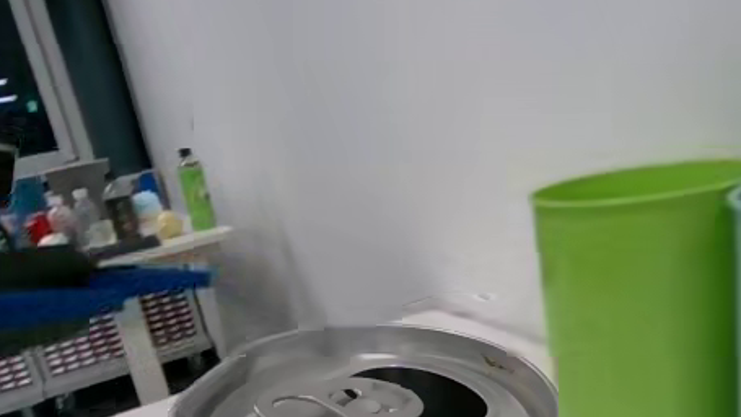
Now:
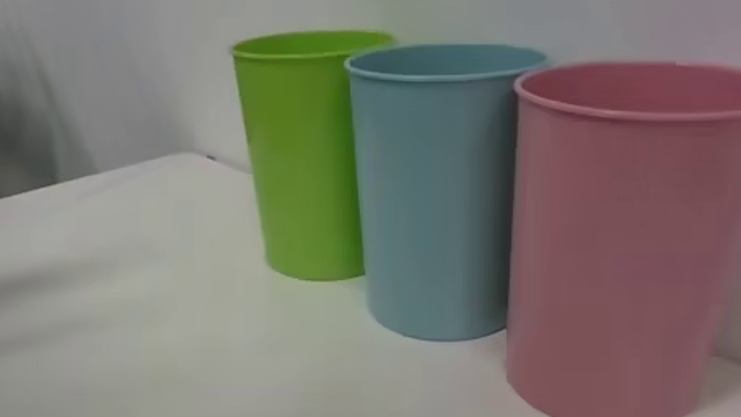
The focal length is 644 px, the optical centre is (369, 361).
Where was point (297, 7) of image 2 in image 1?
[587, 144]
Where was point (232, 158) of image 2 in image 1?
[488, 317]
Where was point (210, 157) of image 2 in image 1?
[461, 315]
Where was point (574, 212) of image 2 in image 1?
out of view
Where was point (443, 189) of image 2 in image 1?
out of view
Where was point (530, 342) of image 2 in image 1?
out of view
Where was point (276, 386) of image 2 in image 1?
out of view
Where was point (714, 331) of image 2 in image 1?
out of view
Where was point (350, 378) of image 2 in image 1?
out of view
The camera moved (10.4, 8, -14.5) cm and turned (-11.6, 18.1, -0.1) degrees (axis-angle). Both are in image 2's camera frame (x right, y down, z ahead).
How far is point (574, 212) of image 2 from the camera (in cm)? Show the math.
Match in image 1: out of view, so can't triangulate
Depth by eye: about 39.2 cm
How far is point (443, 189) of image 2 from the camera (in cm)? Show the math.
Match in image 1: out of view, so can't triangulate
Depth by eye: about 49.0 cm
